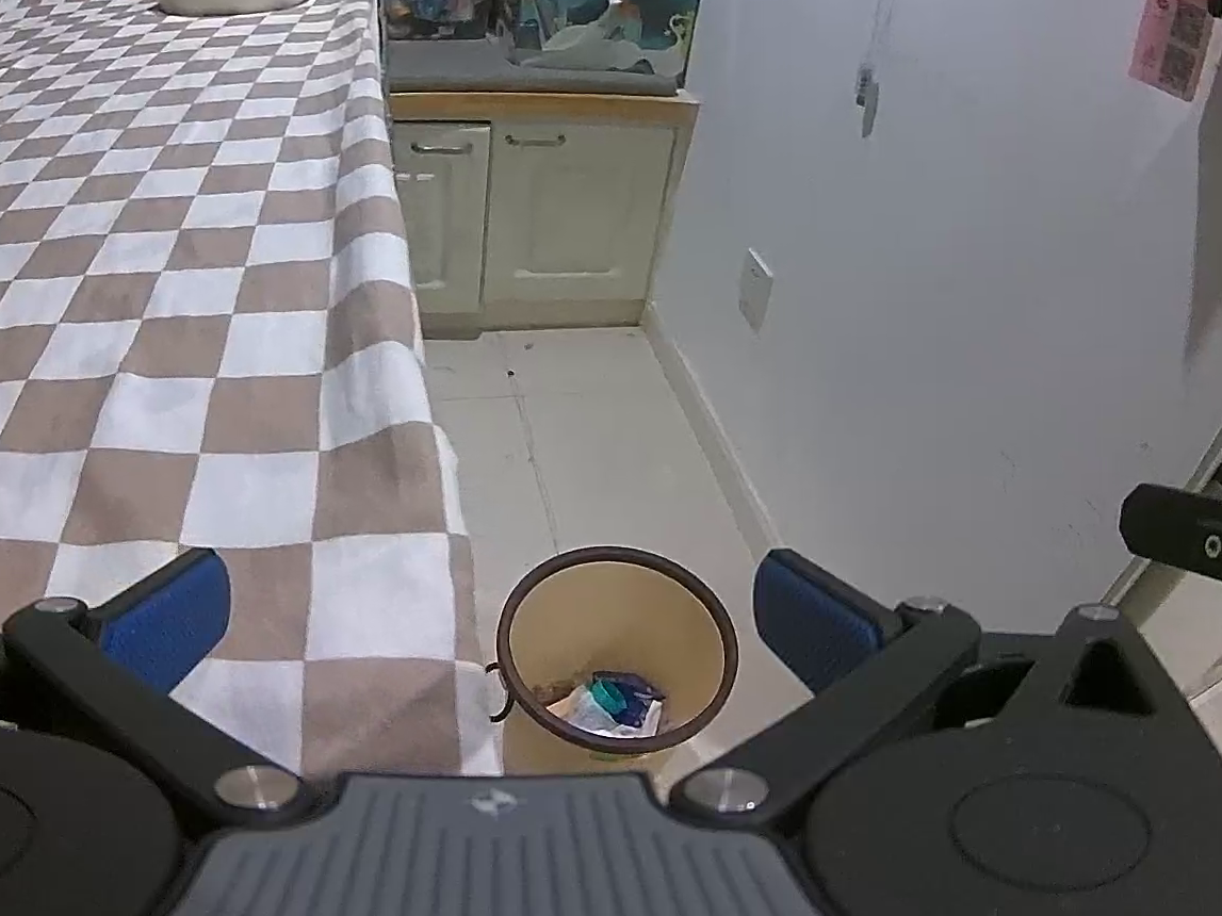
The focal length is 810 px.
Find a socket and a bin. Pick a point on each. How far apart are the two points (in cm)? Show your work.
Socket: at (756, 279), depth ~ 118.9 cm
Bin: at (597, 606), depth ~ 89.9 cm
Offset in the image plane ~ 50.3 cm
Depth offset = 118.9 - 89.9 = 29.0 cm
Distance = sqrt(offset in the image plane**2 + depth offset**2) = sqrt(50.3**2 + 29.0**2) = 58.1 cm
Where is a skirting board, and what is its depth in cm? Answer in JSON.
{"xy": [750, 514], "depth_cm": 121.0}
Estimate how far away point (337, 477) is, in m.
0.236
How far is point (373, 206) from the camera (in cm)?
36.4
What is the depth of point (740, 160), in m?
1.216
